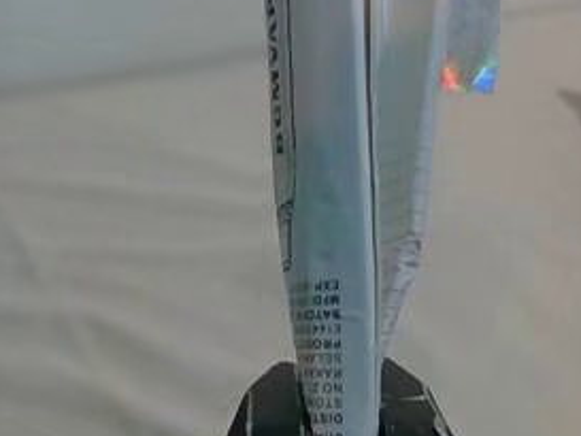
Prompt: If you measured straight from the surface at 196,313 to the surface at 209,322 with a ruler, what would you get? Use cm.
Response: Roughly 1.2 cm

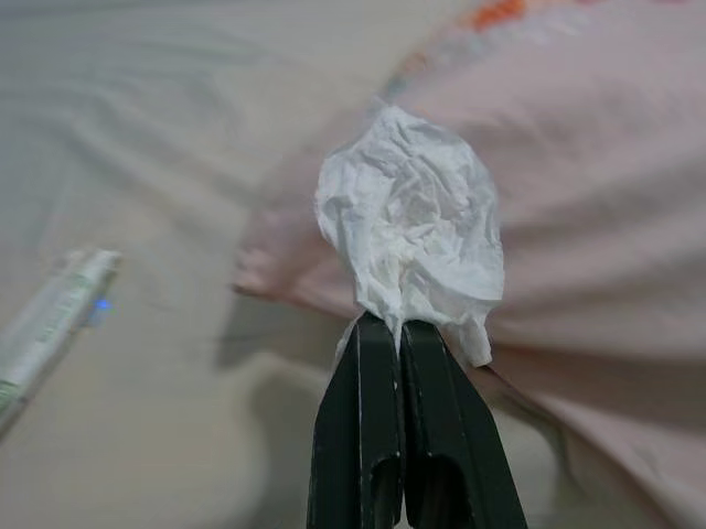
Prompt: If you measured straight from the surface at 548,87 to the surface at 277,421 with a ruler, what would you get? Use cm.
Response: Roughly 18.9 cm

